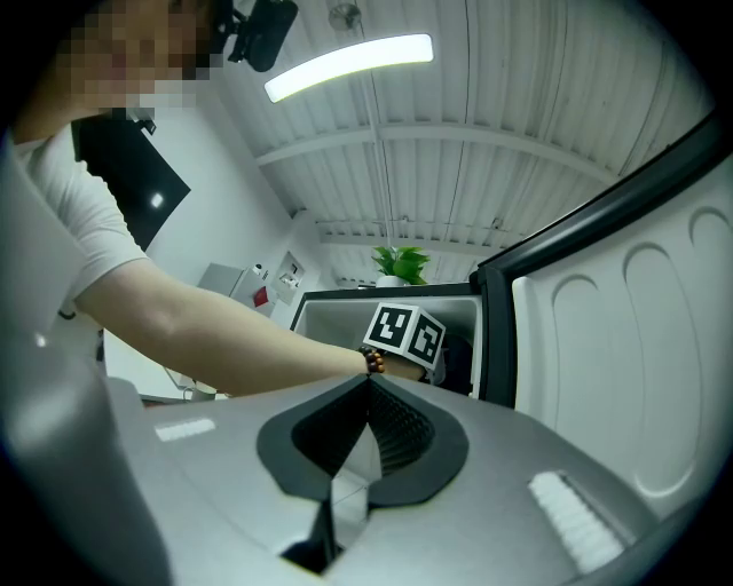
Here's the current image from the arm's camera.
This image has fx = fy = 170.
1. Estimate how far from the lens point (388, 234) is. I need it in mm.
About 2189 mm.
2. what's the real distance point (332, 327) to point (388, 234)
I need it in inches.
About 76.3 in.
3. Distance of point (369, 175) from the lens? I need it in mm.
About 1758 mm.
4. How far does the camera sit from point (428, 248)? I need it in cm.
About 238.9 cm.
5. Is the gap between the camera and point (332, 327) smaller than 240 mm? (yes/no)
No.
